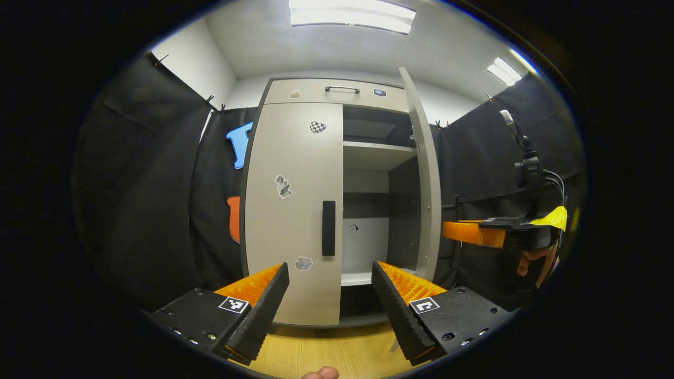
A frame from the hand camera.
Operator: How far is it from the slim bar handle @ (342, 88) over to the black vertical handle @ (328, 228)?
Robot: About 48.2 cm
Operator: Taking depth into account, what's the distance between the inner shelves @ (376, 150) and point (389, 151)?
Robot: About 4.0 cm
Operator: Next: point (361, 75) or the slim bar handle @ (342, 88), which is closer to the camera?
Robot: The slim bar handle @ (342, 88)
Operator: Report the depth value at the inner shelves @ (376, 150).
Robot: About 45.9 cm
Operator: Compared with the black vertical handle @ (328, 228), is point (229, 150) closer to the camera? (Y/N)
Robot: N
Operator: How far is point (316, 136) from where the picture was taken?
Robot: About 41.5 cm
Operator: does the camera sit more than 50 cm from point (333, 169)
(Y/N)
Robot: N
